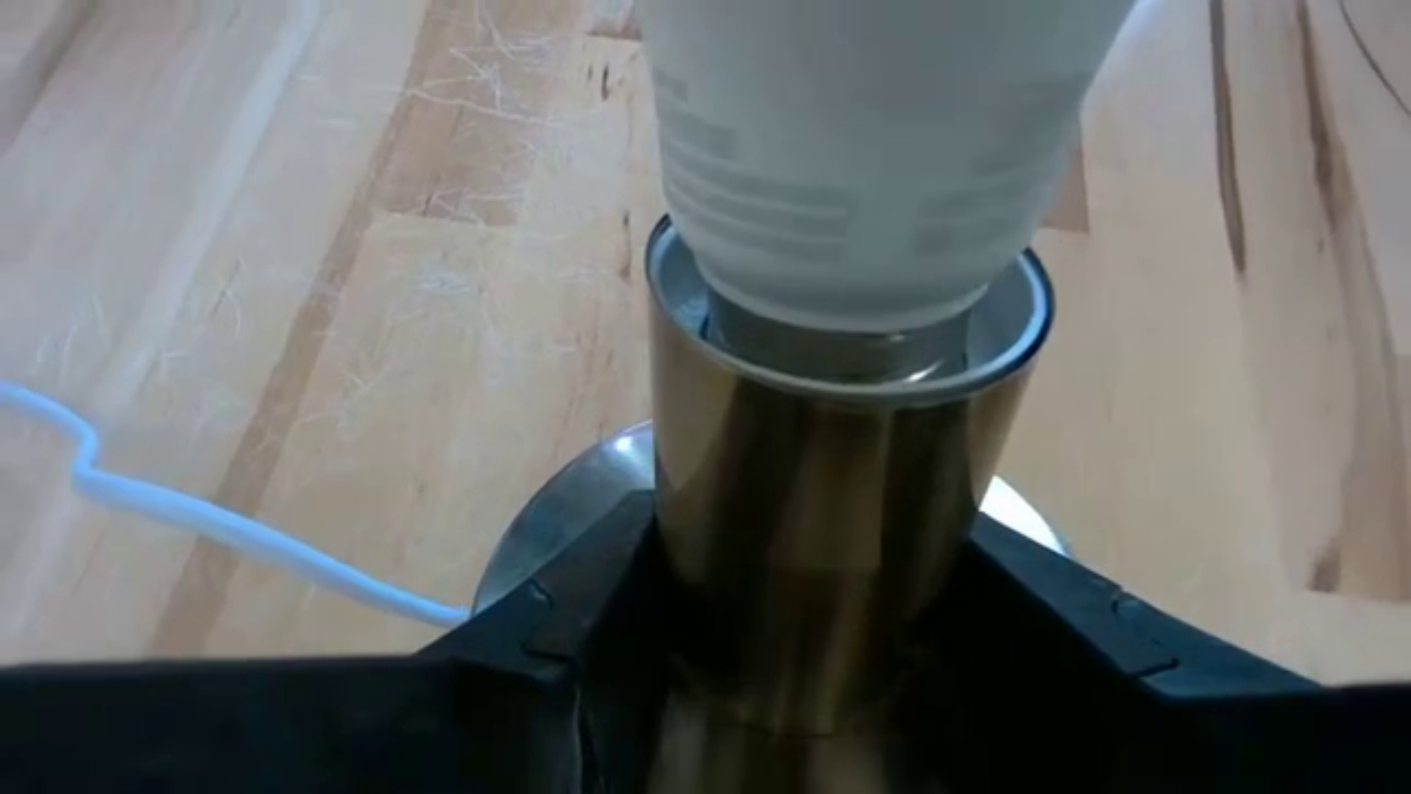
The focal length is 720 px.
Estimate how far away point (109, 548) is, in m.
0.175
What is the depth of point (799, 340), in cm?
6.0
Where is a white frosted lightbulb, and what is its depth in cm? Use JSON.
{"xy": [869, 117], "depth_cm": 4.7}
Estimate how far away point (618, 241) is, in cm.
21.4
